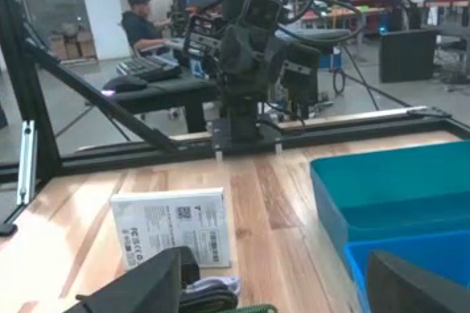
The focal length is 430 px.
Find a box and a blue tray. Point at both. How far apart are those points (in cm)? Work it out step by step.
Box: pixel (177, 217), depth ~ 44.0 cm
Blue tray: pixel (457, 254), depth ~ 36.0 cm
Offset across the image ~ 24.8 cm
Depth offset = 44.0 - 36.0 = 8.0 cm
Distance = sqrt(offset across the image**2 + depth offset**2) = sqrt(24.8**2 + 8.0**2) = 26.1 cm
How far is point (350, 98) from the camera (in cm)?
366.1
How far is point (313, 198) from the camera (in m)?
0.584
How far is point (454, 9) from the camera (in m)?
4.026
